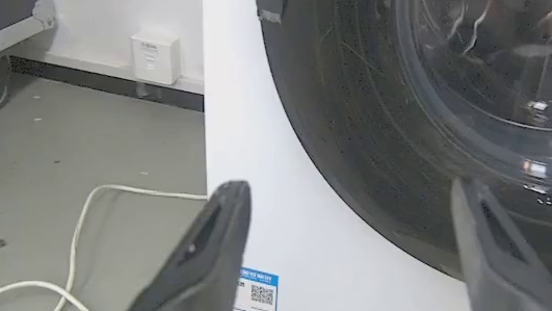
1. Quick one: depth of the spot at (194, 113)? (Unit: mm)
1196
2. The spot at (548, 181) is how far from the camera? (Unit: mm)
404
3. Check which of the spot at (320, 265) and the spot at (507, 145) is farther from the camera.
spot at (320, 265)
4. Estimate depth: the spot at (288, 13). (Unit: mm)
380
